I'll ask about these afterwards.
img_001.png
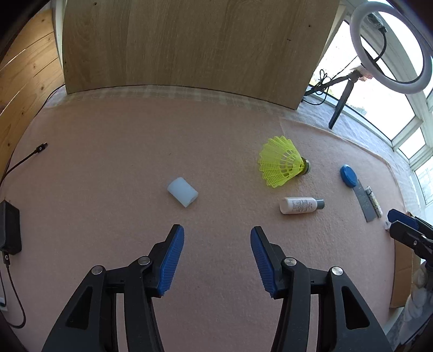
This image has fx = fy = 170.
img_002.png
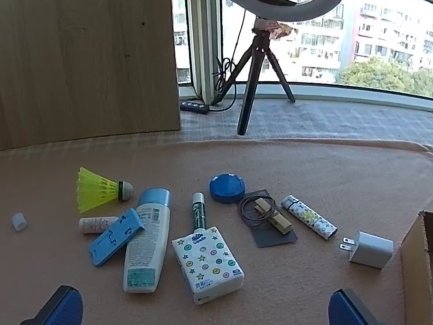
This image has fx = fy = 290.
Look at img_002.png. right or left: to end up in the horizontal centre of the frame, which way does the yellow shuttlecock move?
Right.
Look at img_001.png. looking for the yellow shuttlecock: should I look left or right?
Right.
